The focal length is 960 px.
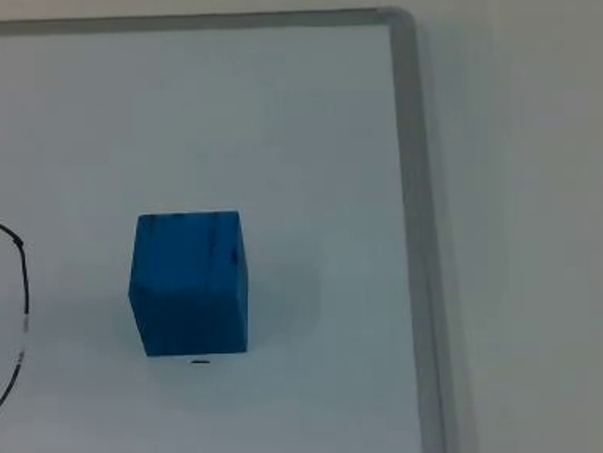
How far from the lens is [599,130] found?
559 millimetres

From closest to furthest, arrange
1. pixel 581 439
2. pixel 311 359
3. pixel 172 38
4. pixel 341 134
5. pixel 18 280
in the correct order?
pixel 581 439, pixel 311 359, pixel 18 280, pixel 341 134, pixel 172 38

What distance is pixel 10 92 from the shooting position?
24.00 inches

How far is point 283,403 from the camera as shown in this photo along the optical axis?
0.439 metres

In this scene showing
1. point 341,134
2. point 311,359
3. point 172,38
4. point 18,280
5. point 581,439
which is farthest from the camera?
point 172,38

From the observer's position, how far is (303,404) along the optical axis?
43.8 cm

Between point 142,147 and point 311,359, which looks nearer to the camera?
point 311,359

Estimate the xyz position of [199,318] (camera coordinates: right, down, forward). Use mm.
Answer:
(-46, 42, 436)

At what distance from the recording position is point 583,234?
50.5 centimetres

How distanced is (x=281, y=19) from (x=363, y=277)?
229mm

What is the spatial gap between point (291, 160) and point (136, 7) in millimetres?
198

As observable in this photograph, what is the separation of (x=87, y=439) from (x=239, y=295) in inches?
3.74

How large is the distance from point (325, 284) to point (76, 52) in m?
0.257

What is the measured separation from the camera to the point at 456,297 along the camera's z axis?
0.482 meters

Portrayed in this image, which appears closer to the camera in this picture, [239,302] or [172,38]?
[239,302]

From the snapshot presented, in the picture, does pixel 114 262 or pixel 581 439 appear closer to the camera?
pixel 581 439

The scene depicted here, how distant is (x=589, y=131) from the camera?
0.559 meters

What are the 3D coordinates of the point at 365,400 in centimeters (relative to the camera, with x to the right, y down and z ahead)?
(2.9, 8.0, 43.7)

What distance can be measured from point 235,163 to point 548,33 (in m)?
0.224

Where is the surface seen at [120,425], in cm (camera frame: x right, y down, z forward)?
(-8.3, 9.1, 43.6)

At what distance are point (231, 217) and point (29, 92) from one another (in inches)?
8.72

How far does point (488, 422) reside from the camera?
0.431 metres

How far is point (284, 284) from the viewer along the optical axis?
0.488m
